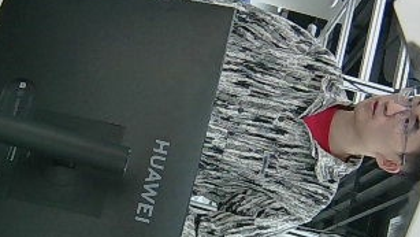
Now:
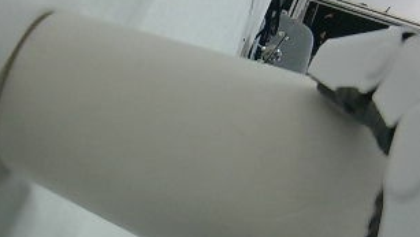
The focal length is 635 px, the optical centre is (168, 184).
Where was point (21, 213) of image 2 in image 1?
out of view
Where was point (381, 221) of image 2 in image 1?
on the gripper
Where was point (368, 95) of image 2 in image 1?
on the gripper
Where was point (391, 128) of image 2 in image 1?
on the gripper
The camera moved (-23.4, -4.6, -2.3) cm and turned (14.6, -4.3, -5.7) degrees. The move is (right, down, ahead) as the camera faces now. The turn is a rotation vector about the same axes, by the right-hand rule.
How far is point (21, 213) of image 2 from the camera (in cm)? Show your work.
Same point in image 1: out of view, so can't triangulate
Estimated depth ≈ 23.2 cm
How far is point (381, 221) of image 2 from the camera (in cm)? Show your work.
Same point in image 1: it moves with the camera, so can't triangulate
Estimated depth ≈ 9.4 cm
